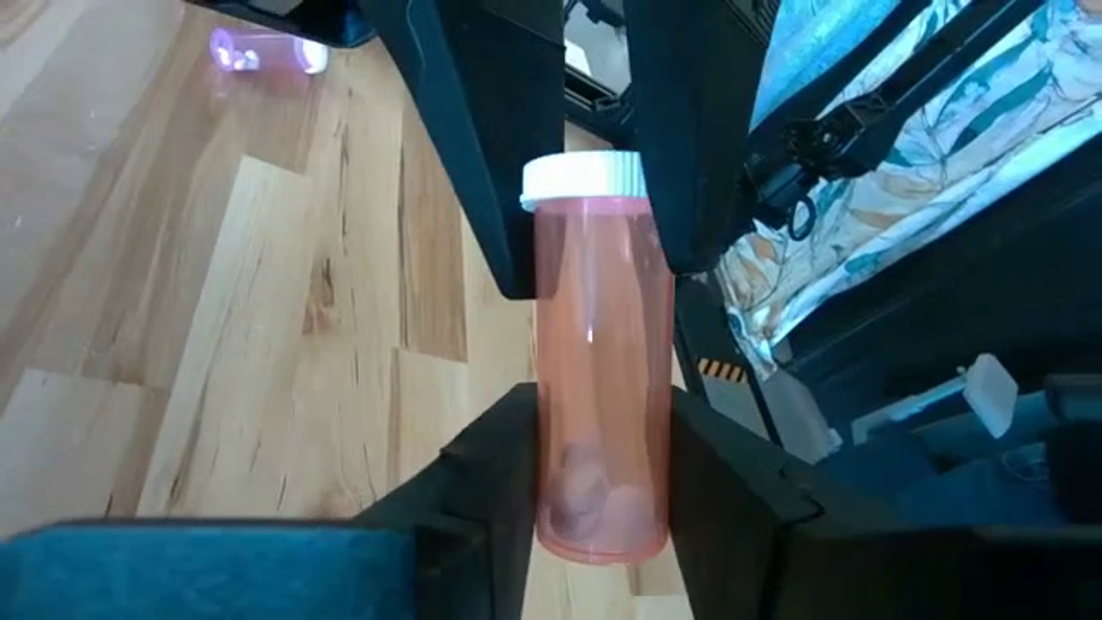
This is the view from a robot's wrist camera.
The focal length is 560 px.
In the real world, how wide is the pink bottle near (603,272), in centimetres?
Around 2.2 cm, I'd say.
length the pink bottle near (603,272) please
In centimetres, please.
My estimate is 6.4 cm.
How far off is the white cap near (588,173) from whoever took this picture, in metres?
Roughly 0.085 m from the viewpoint.
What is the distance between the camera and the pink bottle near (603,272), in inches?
It's 3.4 in away.
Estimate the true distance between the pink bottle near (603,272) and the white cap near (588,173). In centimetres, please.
Straight line: 1.5 cm.
